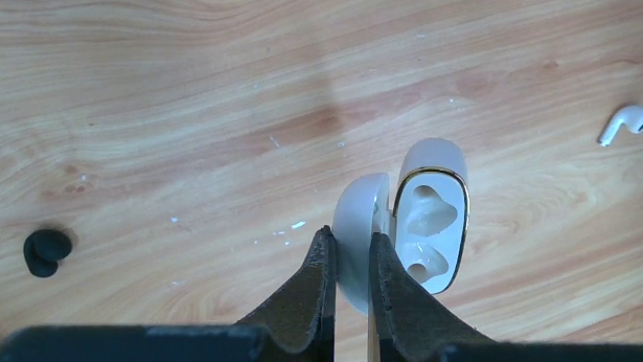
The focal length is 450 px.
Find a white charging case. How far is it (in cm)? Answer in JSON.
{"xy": [423, 225], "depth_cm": 14.3}
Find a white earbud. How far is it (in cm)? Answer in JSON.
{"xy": [633, 115], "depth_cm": 28.1}
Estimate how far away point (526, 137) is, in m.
0.278
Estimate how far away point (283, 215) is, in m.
0.266
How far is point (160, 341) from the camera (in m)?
0.034
